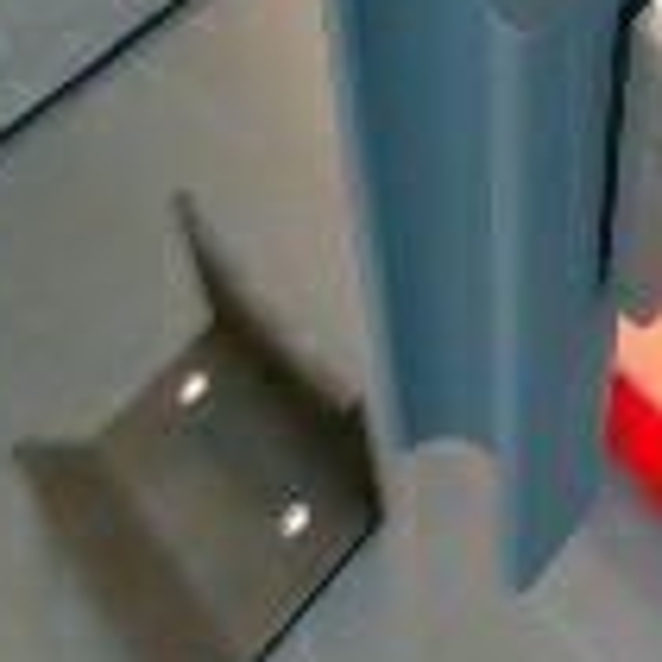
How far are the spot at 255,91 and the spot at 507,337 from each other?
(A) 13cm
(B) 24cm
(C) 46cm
C
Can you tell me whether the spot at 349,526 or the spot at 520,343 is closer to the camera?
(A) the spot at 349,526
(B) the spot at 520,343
B
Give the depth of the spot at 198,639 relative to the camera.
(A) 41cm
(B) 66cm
A
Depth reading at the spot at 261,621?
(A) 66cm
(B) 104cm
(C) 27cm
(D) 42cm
D
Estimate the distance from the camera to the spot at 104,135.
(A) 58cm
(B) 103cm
A
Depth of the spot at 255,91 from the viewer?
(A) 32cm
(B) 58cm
B
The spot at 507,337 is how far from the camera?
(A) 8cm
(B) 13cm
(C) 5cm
B
